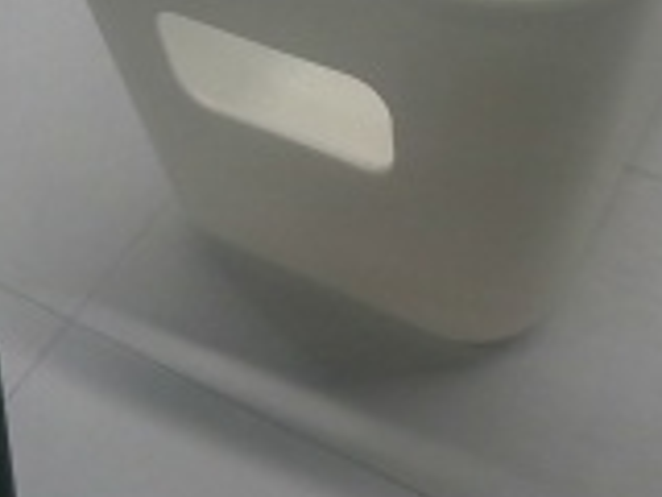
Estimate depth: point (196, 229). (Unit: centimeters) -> Roughly 20.9cm.
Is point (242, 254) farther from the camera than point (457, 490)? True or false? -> True.
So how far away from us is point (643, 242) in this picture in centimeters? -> Roughly 19.8cm.
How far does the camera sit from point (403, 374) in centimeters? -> Roughly 18.3cm.
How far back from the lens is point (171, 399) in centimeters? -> Roughly 18.4cm.
